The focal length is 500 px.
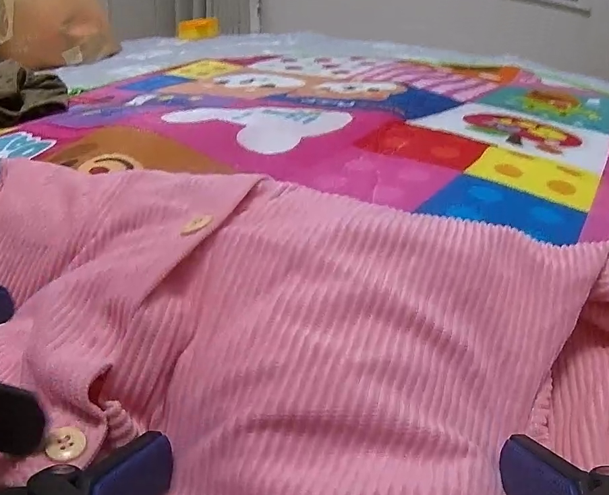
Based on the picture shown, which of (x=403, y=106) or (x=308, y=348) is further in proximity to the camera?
(x=403, y=106)

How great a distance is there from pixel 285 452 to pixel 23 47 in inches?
49.67

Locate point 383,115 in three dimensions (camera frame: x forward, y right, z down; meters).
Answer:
(0.462, 0.072, -0.126)

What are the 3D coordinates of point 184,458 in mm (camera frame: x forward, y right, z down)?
(130, -35, 58)

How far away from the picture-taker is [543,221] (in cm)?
28.4

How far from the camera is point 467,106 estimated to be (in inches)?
22.24

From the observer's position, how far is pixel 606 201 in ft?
1.034

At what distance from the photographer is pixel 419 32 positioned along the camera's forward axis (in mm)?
2006

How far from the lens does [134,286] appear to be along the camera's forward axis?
0.158 metres

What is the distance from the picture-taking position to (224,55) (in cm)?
95.7

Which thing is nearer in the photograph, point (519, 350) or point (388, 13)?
point (519, 350)

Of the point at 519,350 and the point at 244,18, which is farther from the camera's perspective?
the point at 244,18

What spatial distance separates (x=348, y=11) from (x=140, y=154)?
2014mm

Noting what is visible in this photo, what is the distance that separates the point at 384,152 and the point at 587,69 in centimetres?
191.1

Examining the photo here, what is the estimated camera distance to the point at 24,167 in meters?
0.246

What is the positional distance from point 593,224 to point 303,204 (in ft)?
0.673

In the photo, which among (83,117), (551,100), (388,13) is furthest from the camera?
(388,13)

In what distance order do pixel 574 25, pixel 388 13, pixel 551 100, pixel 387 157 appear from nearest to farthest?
pixel 387 157, pixel 551 100, pixel 574 25, pixel 388 13

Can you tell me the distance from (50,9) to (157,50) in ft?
0.978

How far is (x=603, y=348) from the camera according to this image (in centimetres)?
15.6

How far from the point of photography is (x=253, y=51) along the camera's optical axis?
1022 millimetres

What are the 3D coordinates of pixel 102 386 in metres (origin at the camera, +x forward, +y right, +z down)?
(0.141, -0.063, 0.041)

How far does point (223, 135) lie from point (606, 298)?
29.8cm
